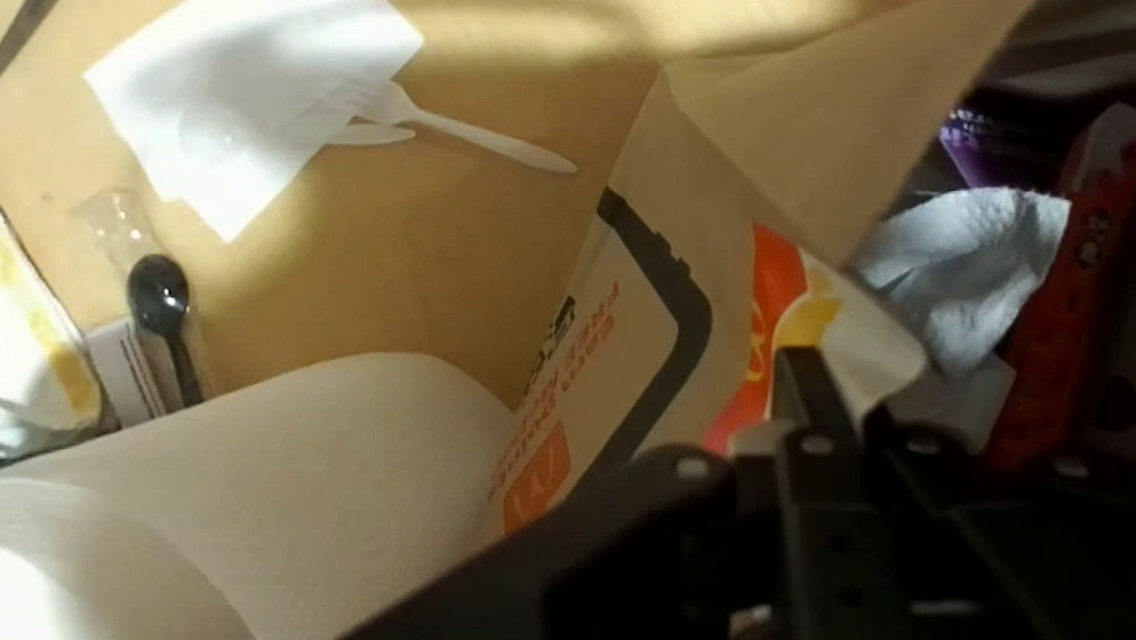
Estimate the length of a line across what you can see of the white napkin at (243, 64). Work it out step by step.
Real size ≈ 11.3 cm
Endpoints: (185, 1), (320, 147)
Size in the image = √((320 − 185)² + (147 − 1)²) = 199 px
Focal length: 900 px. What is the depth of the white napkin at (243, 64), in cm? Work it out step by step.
Depth = focal length × real size / size in the image = 900 × 11.3 / 199 = 51.1 cm
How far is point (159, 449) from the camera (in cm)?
27.9
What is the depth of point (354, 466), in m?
0.341
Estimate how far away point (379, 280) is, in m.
0.526
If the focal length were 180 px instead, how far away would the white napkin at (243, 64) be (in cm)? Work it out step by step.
Depth = focal length × real size / size in the image = 180 × 11.3 / 199 = 10.2 cm
